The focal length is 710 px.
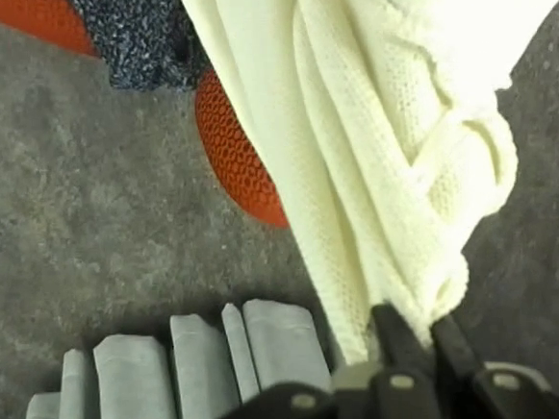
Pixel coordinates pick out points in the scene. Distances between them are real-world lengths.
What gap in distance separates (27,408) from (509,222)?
1.702 m

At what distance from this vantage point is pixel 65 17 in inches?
43.66

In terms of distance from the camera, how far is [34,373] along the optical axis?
2.272 meters

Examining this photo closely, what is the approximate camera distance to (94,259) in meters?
2.050

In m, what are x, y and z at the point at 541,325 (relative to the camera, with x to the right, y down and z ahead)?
(0.929, 0.413, 2.485)

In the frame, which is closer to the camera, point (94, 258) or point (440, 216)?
point (440, 216)

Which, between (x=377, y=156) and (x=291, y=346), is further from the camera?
(x=291, y=346)

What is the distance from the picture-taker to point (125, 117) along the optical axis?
71.39 inches

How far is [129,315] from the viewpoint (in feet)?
7.225

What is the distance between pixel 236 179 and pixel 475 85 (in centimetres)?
75.9

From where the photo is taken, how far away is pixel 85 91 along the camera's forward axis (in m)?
1.753

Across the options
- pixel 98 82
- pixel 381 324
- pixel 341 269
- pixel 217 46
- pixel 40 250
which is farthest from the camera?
pixel 40 250

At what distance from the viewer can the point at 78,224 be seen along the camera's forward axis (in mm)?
1969

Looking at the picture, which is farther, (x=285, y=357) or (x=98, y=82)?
(x=285, y=357)

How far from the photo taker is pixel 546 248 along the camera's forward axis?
89.40 inches

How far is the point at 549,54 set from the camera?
1.865 metres

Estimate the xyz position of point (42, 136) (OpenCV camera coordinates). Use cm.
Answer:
(-59.9, -18.2, 180.3)

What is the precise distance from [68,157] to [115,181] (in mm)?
138

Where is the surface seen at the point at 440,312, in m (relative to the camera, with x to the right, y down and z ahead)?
(0.037, 0.024, 0.160)

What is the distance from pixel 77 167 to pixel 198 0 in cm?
173.6

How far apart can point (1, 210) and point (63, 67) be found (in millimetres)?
455

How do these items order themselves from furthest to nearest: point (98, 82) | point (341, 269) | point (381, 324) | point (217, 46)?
point (98, 82)
point (217, 46)
point (341, 269)
point (381, 324)
